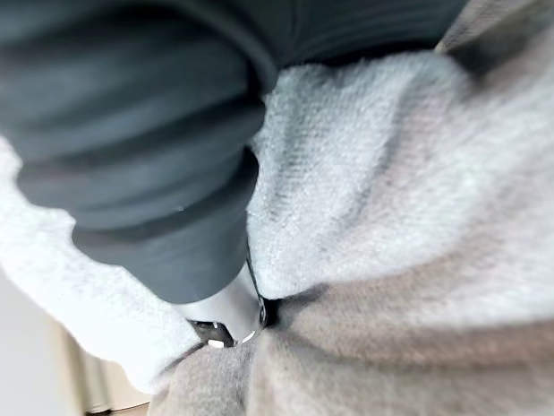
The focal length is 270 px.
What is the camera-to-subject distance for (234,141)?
0.176ft

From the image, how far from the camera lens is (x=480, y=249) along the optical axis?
61 mm

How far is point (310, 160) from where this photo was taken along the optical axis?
0.068m

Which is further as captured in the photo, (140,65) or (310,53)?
(310,53)

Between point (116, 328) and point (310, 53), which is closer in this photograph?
point (310, 53)

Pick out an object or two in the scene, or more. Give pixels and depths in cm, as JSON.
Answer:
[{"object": "cushion", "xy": [396, 217], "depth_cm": 6.9}]

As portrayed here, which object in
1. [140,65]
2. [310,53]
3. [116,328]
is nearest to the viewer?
[140,65]

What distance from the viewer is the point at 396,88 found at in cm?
6.4

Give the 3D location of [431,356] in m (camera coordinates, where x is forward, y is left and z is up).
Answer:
(0.063, -0.037, -0.035)

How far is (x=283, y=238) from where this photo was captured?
2.94 inches

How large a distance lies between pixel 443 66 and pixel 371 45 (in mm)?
17

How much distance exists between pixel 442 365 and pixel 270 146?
0.065 metres

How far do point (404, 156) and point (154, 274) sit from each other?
0.211 ft

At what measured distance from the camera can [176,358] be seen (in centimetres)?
9.0

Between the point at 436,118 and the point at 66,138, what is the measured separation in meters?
0.071

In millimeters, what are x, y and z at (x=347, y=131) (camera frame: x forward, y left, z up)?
(67, -17, 18)

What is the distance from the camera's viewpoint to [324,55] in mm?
63

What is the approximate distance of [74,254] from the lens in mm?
71
